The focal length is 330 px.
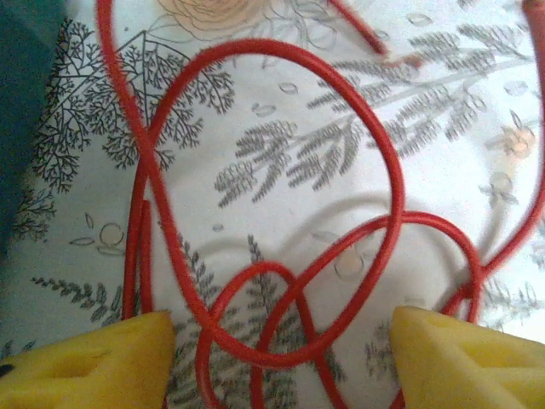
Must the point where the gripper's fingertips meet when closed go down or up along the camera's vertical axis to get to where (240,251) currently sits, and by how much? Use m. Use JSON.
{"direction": "up", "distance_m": 0.020}

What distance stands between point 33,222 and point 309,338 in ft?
0.30

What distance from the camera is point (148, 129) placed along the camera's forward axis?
10.5 centimetres

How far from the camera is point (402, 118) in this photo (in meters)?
0.10

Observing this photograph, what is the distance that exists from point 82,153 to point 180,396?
0.265 ft

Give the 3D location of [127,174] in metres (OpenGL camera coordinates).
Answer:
(-0.047, 0.010, -0.104)

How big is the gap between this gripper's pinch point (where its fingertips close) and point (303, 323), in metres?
0.007

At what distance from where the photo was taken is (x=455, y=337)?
0.07 m

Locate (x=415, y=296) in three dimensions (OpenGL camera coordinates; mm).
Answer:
(41, -27, -96)

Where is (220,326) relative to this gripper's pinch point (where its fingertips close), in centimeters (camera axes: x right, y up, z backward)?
(-1.8, -0.1, -0.4)

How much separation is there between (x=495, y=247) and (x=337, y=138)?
0.185ft

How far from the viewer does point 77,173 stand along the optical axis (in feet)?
0.34

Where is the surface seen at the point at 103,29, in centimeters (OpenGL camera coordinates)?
(-5.8, 5.9, -11.0)

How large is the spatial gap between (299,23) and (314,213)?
0.203 ft

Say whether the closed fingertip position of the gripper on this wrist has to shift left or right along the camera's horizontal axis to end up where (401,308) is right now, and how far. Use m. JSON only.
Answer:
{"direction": "right", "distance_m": 0.032}

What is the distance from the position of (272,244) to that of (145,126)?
0.181ft

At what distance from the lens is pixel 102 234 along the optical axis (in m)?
0.10

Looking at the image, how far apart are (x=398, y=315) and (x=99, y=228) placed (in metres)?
0.09

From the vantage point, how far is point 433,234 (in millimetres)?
98

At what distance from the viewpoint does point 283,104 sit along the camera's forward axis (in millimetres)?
104

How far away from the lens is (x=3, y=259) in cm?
10.1

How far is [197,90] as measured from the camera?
106 millimetres
